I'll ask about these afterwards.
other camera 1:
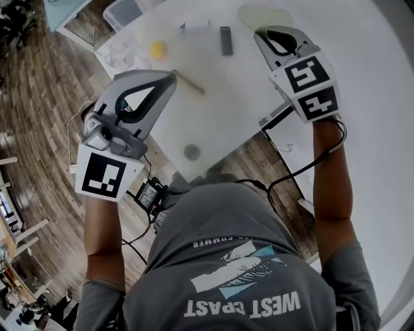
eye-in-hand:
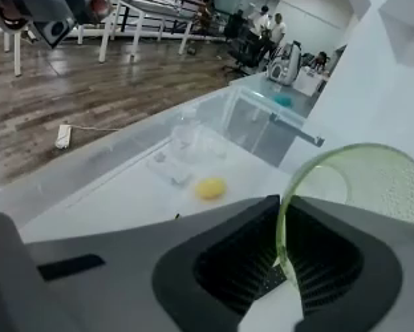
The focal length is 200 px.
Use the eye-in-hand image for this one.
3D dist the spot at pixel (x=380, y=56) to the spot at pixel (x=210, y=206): 0.757 metres
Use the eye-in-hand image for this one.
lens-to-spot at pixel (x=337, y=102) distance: 0.631 metres
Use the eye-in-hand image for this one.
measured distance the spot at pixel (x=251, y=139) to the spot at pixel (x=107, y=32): 2.654 metres
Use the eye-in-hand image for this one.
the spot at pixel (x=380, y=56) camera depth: 0.441 metres
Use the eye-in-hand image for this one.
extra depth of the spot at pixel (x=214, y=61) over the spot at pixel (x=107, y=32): 1.682 metres
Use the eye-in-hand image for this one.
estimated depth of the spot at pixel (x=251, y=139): 0.599 metres
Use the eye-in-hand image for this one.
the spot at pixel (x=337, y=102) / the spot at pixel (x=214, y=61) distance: 3.829 metres
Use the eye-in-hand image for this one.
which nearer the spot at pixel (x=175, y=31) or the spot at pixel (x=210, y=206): the spot at pixel (x=210, y=206)
